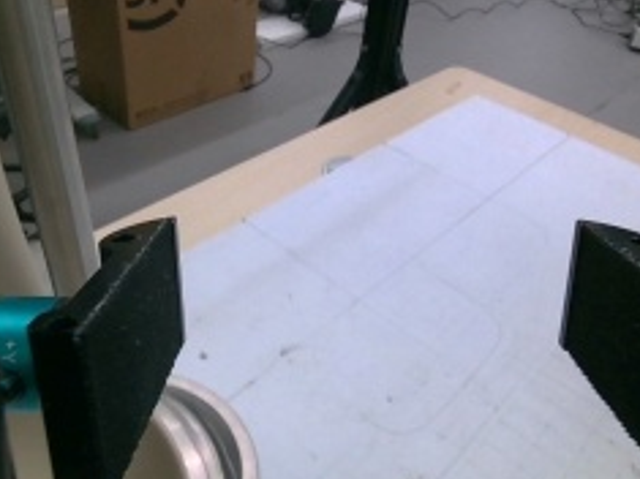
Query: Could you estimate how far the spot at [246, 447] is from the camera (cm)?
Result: The camera is 35.0 centimeters from the spot at [246, 447].
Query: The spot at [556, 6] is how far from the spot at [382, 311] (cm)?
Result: Somewhere around 326.4 centimeters.
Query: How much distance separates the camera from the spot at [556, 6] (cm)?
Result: Roughly 316.8 centimeters.
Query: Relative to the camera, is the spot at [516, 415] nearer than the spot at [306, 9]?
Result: yes
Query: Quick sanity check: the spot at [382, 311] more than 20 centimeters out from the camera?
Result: yes
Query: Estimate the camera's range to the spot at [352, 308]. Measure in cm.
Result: Its depth is about 44.8 centimeters.
